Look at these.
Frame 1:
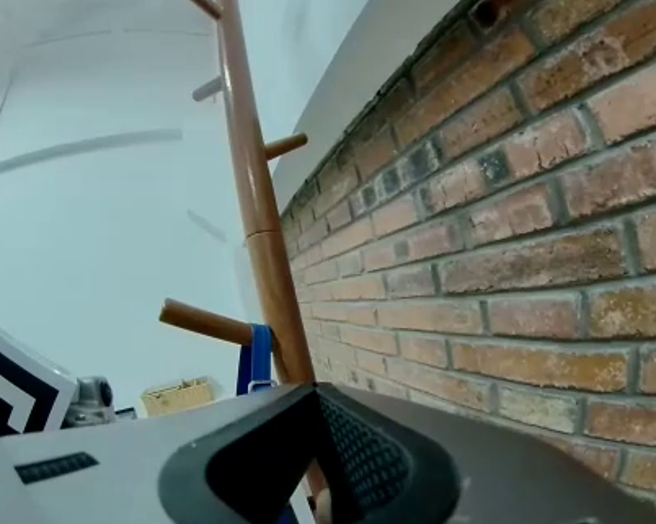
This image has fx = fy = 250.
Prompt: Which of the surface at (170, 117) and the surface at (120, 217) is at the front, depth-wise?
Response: The surface at (120, 217).

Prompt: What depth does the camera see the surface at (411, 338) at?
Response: Roughly 16.3 in.

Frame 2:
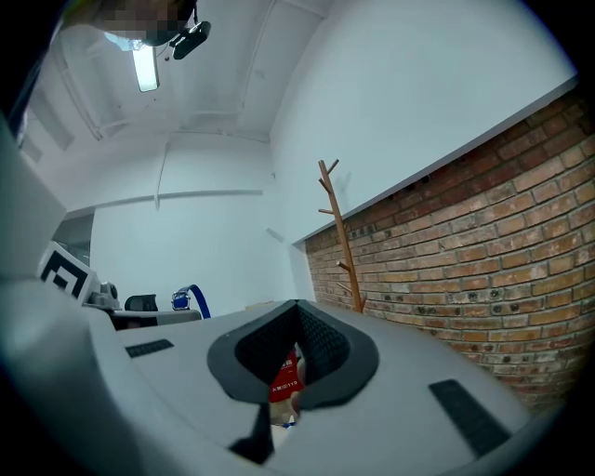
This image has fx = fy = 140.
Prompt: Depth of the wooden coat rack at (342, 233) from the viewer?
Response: Roughly 25.1 in.

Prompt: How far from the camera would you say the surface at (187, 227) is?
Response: Roughly 47.6 in.

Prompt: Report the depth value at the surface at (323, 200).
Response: Roughly 36.3 in.

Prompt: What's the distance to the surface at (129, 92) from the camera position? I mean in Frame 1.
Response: Roughly 40.1 in.

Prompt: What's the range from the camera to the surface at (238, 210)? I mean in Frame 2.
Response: Roughly 58.5 in.

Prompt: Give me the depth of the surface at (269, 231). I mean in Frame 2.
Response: Roughly 61.0 in.

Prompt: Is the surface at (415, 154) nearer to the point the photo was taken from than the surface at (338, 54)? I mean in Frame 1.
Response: No.

